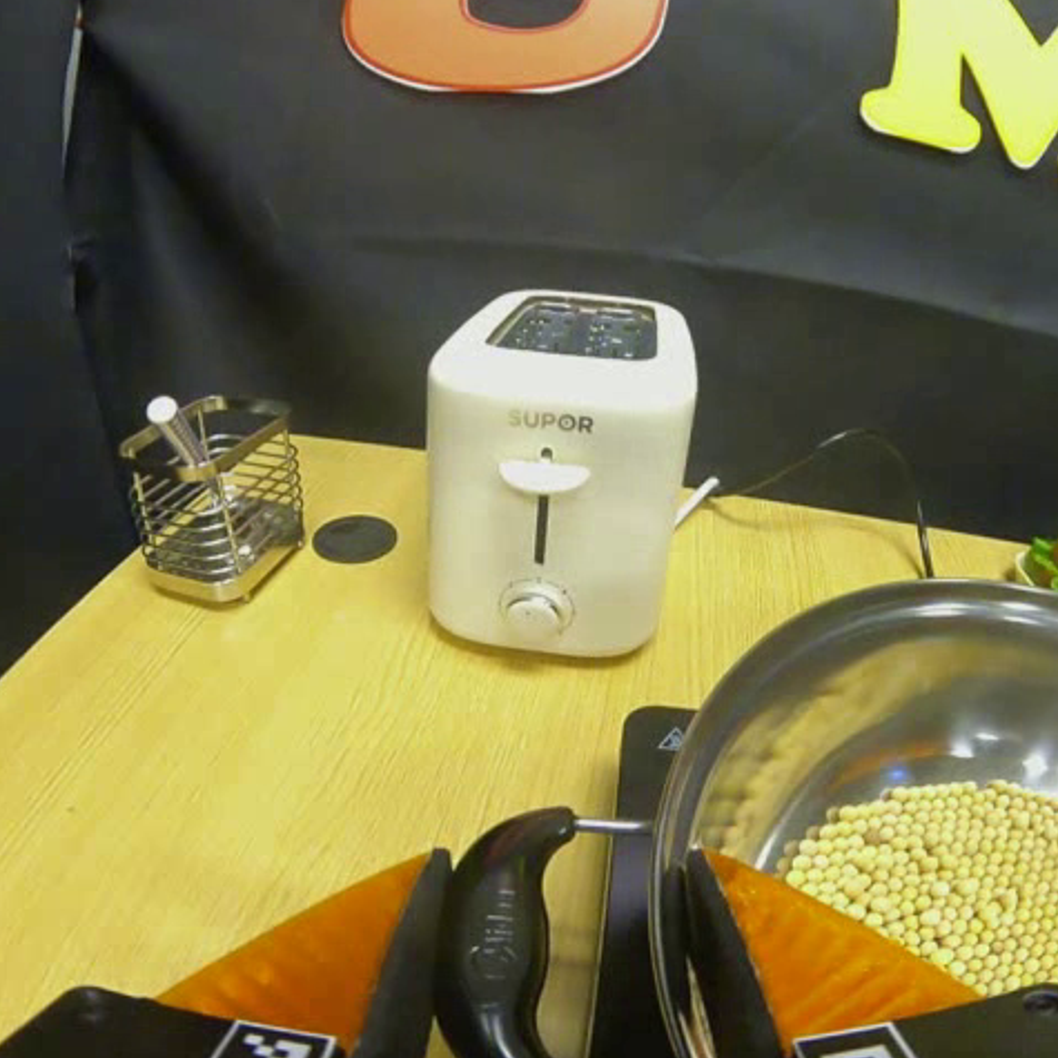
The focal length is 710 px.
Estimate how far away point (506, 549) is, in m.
0.312
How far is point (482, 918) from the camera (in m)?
0.116
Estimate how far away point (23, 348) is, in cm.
44.4
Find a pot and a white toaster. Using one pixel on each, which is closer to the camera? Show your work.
Pot: at (936, 678), depth ≈ 21.7 cm
White toaster: at (560, 377), depth ≈ 27.8 cm
Depths: 21.7 < 27.8
Closer: pot
